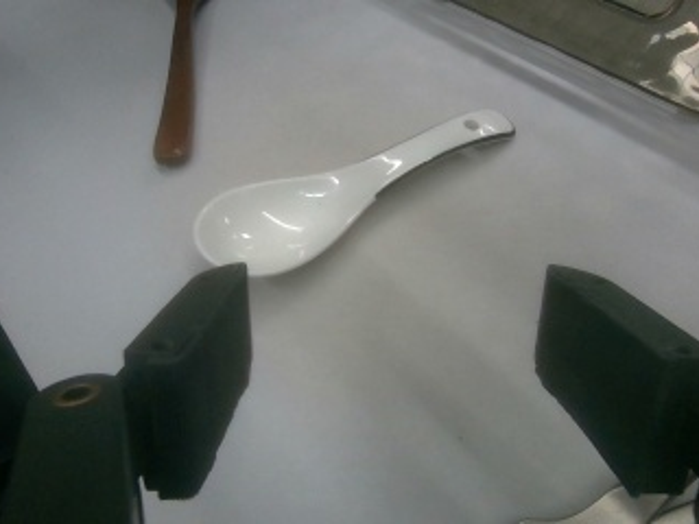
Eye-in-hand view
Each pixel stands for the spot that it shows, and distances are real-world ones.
Going straight from point x=258, y=501 to point x=540, y=249 covers 13.0 cm.
The picture puts point x=540, y=249 at a depth of 17.4 cm.
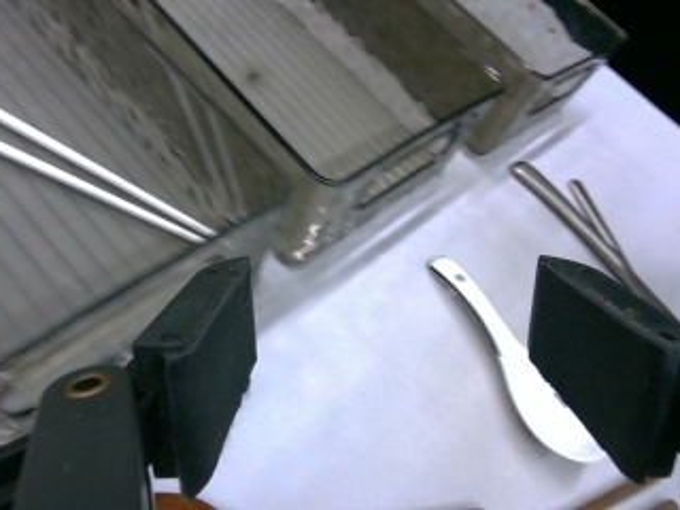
Going straight from point x=71, y=256 to point x=309, y=124 covers 16.4 cm.
The picture puts point x=319, y=145 at a depth of 30.3 cm.
